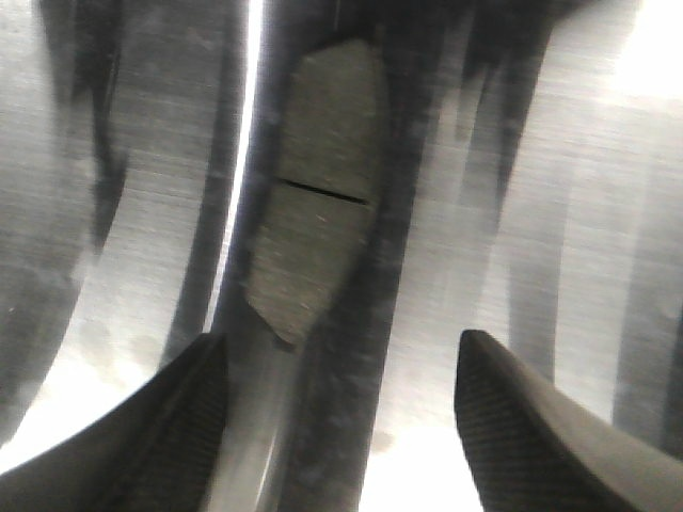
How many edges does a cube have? A cube has twelve edges.
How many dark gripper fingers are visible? There are two dark gripper fingers.
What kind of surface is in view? A shiny, silvery metallic surface
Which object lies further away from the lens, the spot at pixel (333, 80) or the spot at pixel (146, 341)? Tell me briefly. Probably the spot at pixel (146, 341).
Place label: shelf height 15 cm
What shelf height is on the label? 15 cm
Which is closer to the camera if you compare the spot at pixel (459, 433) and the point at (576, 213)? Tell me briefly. The spot at pixel (459, 433) is nearer.
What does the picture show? A blurry close-up of a flat, greyish-brown piece with a dark slit across it, lying among shiny metallic surfaces, with two dark gripper fingers at the bottom.
